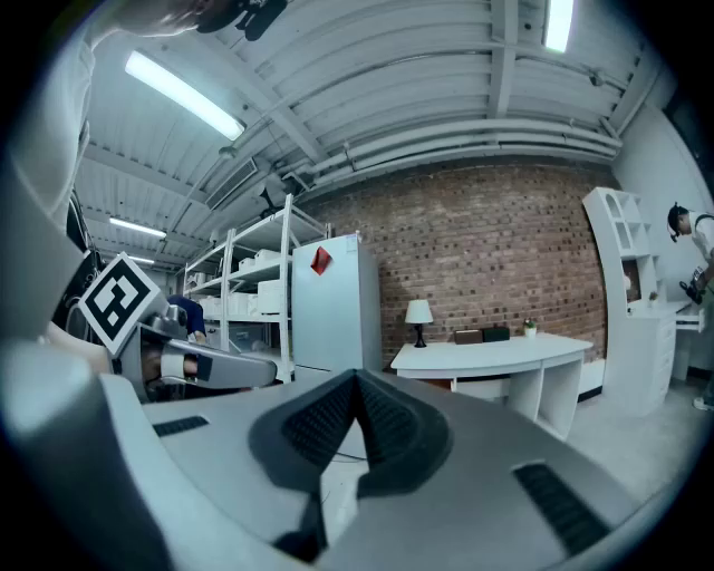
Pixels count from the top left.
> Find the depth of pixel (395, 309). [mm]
1473 mm
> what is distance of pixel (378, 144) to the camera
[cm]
129.4 cm
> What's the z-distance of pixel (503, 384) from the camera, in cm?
96.0 cm
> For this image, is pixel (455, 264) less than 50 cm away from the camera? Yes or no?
no
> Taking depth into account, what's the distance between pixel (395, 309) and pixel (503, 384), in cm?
110.7 cm
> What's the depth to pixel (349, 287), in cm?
98.7 cm
